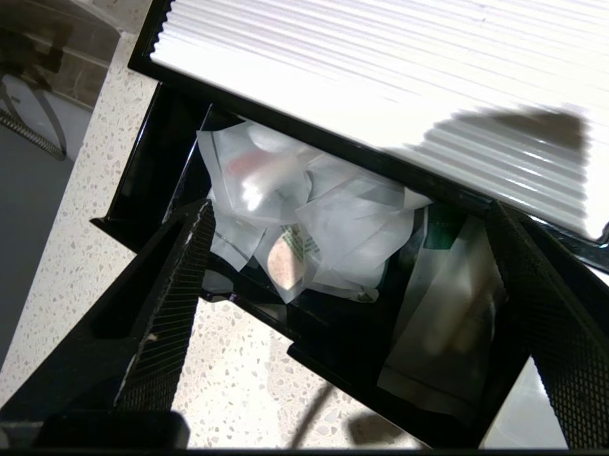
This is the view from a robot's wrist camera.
Question: Judging from the image, how far is the surface at column 305, row 94 from the flat green-and-white sachet @ column 454, row 304? A rough figure will do. Reply in plain English.
Answer: Straight line: 10 cm.

Question: Judging from the image, how far is the drawer @ column 321, row 342 from the surface at column 41, row 289? A rough figure will do. Reply in plain English.
Answer: Straight line: 24 cm.

Question: Judging from the image, how far is the surface at column 567, row 365 from the surface at column 582, row 69? A rough figure will do. Reply in plain English.
Answer: Straight line: 10 cm.

Question: Judging from the image, how far is the surface at column 140, row 79 from the surface at column 582, row 80? A rough figure will do. Reply in plain English.
Answer: Straight line: 26 cm.

Question: In terms of depth, which comes first from the camera: the surface at column 305, row 94 or the drawer @ column 321, row 342? Reply in plain English.
Answer: The closer one is the surface at column 305, row 94.

Question: Now determine: the flat green-and-white sachet @ column 454, row 304 or the surface at column 582, row 80, which is farther from the camera? Reply in plain English.
Answer: The flat green-and-white sachet @ column 454, row 304 is the more distant one.

Question: What's the camera depth reading for the surface at column 140, row 79? A rough figure will do. Reply in plain English.
Answer: The surface at column 140, row 79 sits about 28 cm away.

Question: What depth does the camera see the surface at column 567, row 365 at? A rough figure will do. Reply in plain English.
Answer: Approximately 8 cm.

